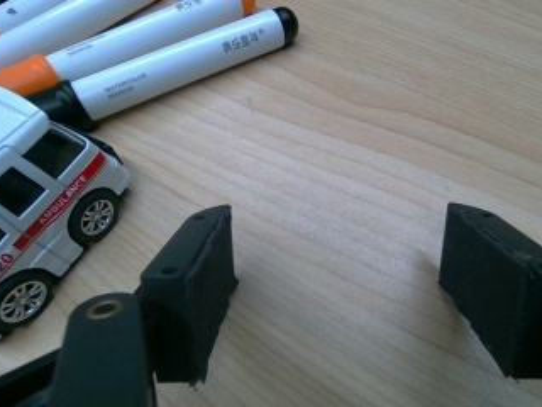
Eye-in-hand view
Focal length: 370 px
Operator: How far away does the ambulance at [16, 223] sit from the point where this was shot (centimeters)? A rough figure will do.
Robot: That's 10 cm.
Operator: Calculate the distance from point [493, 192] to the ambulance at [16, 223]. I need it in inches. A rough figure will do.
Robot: I'd say 5 in.
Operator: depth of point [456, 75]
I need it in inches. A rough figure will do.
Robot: Depth: 6 in.
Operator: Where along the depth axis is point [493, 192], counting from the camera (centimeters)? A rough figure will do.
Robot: Roughly 12 cm from the viewpoint.
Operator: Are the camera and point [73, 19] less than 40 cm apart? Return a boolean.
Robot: True
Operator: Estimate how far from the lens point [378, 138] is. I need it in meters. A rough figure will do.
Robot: About 0.13 m from the camera.
